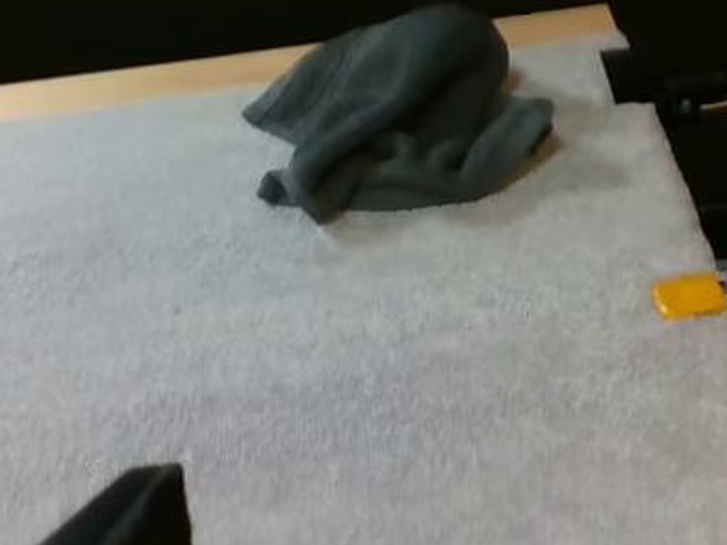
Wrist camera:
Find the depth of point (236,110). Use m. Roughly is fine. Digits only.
0.77

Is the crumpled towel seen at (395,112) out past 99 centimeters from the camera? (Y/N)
N

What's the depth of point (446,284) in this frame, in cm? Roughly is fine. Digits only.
61

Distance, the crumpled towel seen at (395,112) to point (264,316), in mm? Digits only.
148

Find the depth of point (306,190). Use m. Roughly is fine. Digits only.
0.65

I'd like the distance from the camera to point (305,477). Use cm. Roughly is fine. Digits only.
53

